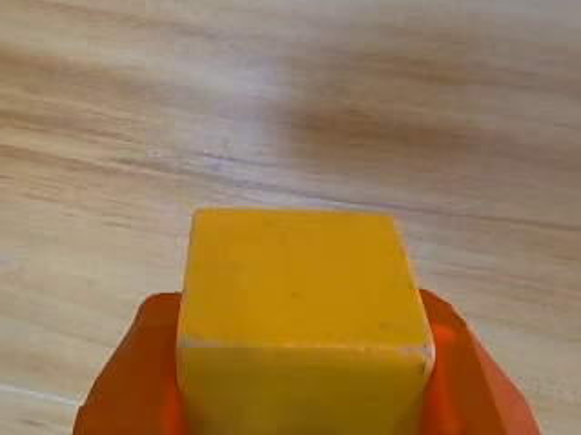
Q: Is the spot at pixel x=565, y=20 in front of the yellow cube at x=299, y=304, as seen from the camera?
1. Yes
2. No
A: 2. No
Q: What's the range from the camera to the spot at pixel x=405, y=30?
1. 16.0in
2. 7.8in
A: 2. 7.8in
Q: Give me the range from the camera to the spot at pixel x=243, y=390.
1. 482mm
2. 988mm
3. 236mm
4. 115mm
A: 4. 115mm
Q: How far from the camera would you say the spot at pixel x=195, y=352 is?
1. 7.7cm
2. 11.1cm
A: 2. 11.1cm
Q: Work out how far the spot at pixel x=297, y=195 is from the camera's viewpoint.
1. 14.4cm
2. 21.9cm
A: 2. 21.9cm
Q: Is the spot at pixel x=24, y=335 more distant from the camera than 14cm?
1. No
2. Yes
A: 2. Yes
